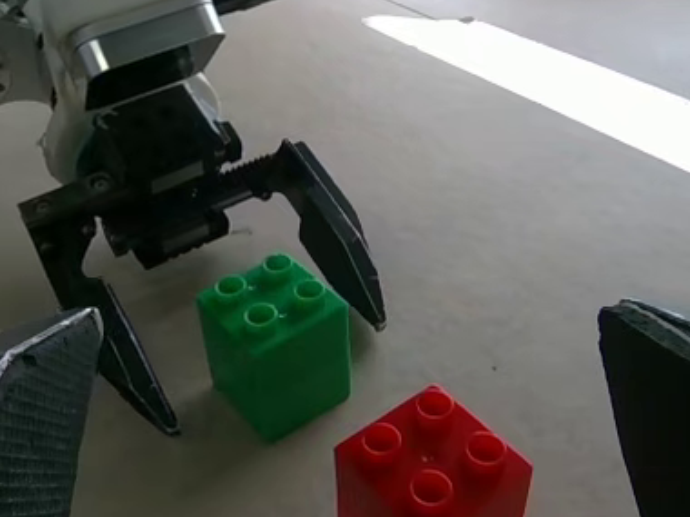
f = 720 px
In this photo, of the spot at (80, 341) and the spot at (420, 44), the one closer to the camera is the spot at (80, 341).
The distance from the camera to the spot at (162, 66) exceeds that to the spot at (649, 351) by 5.0 in.
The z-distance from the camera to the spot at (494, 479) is 6.0 in.
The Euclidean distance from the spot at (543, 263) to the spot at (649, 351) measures 7.0 in.
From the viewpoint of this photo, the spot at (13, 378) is 2.9 in away.
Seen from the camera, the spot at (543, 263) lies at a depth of 10.3 in.
